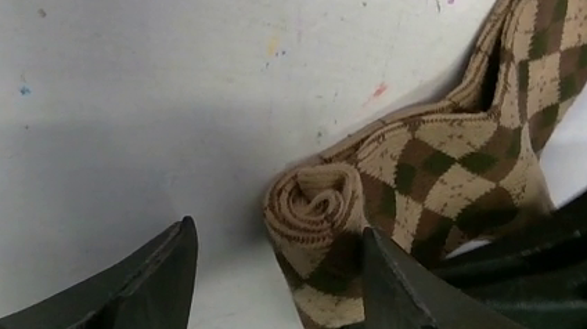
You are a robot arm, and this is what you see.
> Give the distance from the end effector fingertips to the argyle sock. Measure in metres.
0.082m
